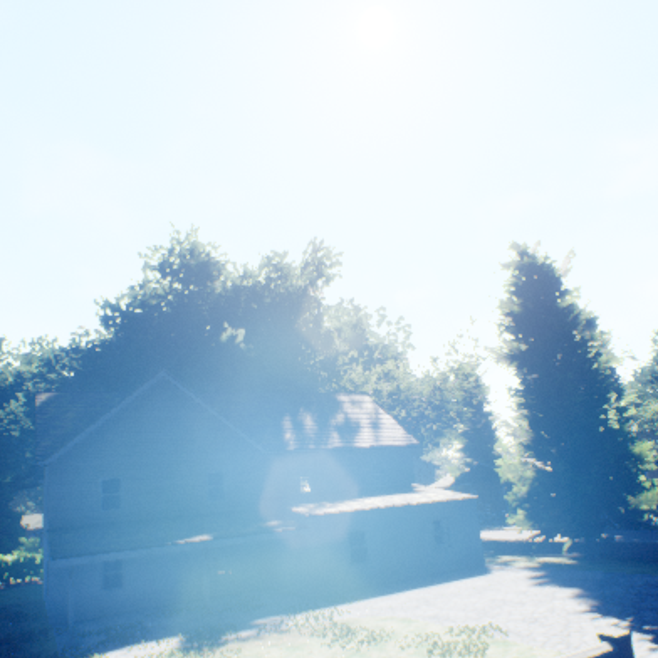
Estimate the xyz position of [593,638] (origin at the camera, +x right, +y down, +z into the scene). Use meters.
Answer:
(6.51, 7.67, 12.41)

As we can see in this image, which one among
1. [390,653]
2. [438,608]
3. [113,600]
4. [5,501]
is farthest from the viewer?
[5,501]

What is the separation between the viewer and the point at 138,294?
48.8 metres

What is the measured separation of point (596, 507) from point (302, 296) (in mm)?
28912

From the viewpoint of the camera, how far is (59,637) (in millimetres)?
18565

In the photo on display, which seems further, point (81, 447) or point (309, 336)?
point (309, 336)

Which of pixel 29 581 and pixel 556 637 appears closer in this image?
pixel 556 637

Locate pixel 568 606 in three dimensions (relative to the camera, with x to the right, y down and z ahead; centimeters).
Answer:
(746, 873, 1585)

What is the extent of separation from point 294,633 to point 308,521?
7327mm

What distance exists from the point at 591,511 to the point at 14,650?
23.3 meters

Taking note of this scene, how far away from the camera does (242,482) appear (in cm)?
2727

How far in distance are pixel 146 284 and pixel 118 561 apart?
1173 inches

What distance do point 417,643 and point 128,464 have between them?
16.8 meters

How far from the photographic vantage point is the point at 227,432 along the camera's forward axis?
27.8m

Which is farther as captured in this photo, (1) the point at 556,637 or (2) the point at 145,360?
(2) the point at 145,360

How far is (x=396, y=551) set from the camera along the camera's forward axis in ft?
80.9

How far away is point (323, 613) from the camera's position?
1773 centimetres

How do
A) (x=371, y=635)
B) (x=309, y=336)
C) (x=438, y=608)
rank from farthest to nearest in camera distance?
(x=309, y=336)
(x=438, y=608)
(x=371, y=635)

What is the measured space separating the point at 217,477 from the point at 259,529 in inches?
225

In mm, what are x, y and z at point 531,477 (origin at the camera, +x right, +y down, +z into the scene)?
(9192, 6887, 23869)

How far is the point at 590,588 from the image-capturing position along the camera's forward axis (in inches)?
718

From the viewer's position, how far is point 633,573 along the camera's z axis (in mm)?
20260

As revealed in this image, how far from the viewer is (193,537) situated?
20740mm
